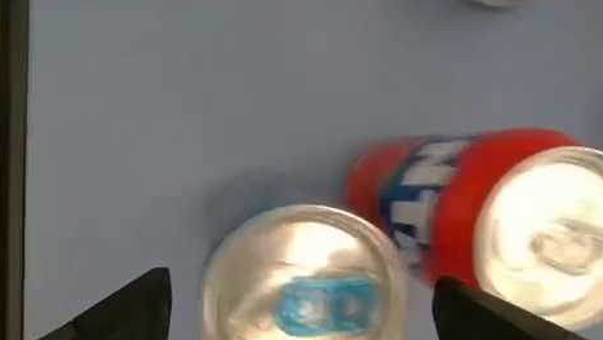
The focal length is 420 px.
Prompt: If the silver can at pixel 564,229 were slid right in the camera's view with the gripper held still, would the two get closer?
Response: no

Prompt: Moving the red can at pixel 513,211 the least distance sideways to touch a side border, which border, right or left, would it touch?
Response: right

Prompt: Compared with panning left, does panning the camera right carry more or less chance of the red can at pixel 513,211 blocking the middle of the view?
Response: more

